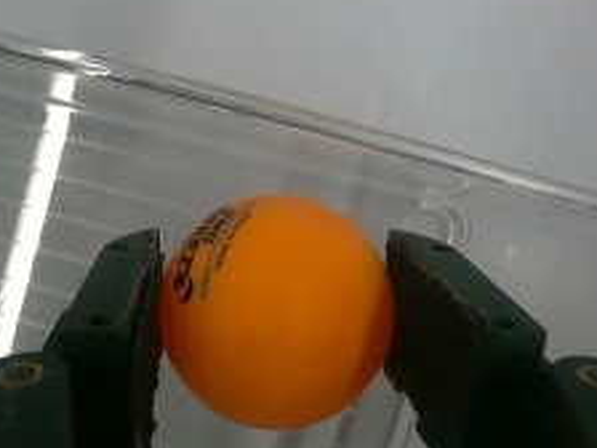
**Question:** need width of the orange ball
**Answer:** 3.4 cm

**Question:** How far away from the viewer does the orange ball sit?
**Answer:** 7.5 cm

